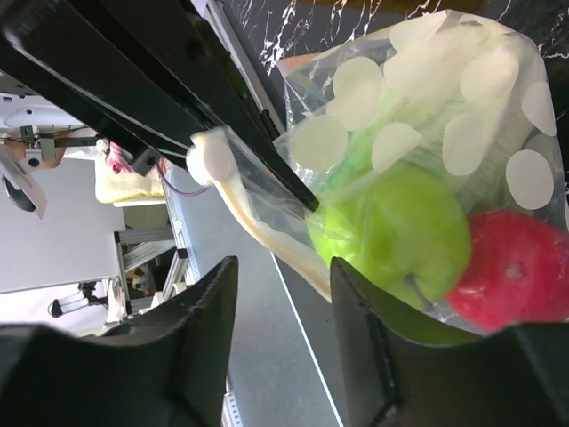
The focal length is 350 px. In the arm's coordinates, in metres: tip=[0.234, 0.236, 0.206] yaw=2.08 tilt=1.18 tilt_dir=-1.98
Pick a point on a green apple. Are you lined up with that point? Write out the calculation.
Green apple: pixel (400, 231)
Where the gripper would land, going straight down: (297, 260)
Offset right in the picture ≈ 0.019 m
Offset up in the picture ≈ 0.012 m
Picture right, in the arm's axes = (cos(yaw), sin(yaw)) = (cos(2.08), sin(2.08)) = (-0.487, 0.873)
Picture up, in the arm's axes = (-sin(yaw), cos(yaw)) = (-0.873, -0.487)
Move = offset right × picture right + offset up × picture up = 0.019 × (-0.487, 0.873) + 0.012 × (-0.873, -0.487) = (-0.020, 0.011) m
New position = tip + move = (0.234, 0.236) + (-0.020, 0.011) = (0.214, 0.247) m
Length of the move = √((-0.020)² + 0.011²) = 0.023 m
Lined up (within 0.02 m)? 0.023 ≥ 0.02, so no
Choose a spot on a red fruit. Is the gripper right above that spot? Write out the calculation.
Red fruit: pixel (516, 276)
Where the gripper would land, going straight down: (297, 260)
Offset right in the picture ≈ 0.049 m
Offset up in the picture ≈ -0.010 m
Picture right, in the arm's axes = (cos(yaw), sin(yaw)) = (cos(2.08), sin(2.08)) = (-0.487, 0.873)
Picture up, in the arm's axes = (-sin(yaw), cos(yaw)) = (-0.873, -0.487)
Move = offset right × picture right + offset up × picture up = 0.049 × (-0.487, 0.873) + (-0.010) × (-0.873, -0.487) = (-0.015, 0.048) m
New position = tip + move = (0.234, 0.236) + (-0.015, 0.048) = (0.219, 0.284) m
Length of the move = √((-0.015)² + 0.048²) = 0.050 m
Lined up (within 0.02 m)? 0.050 ≥ 0.02, so no
